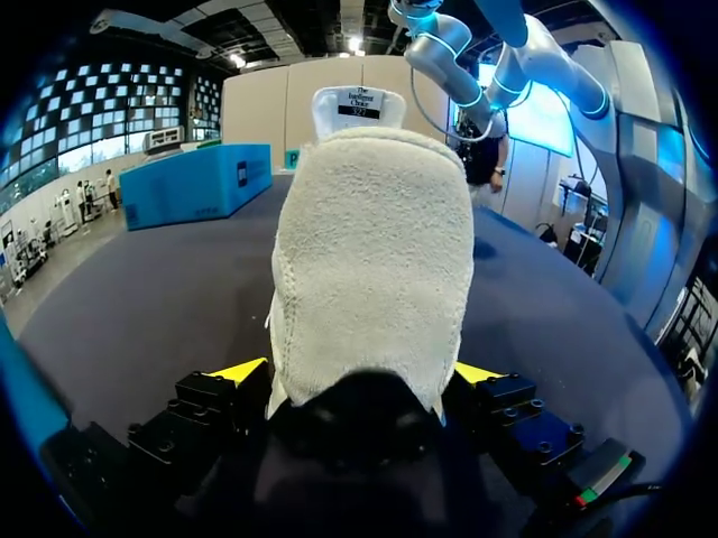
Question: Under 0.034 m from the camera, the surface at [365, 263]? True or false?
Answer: false

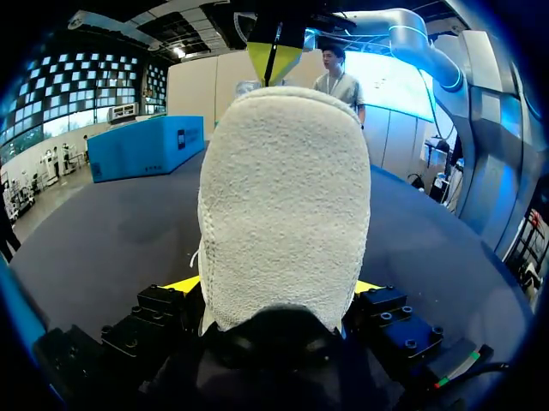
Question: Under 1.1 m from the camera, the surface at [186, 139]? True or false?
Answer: true

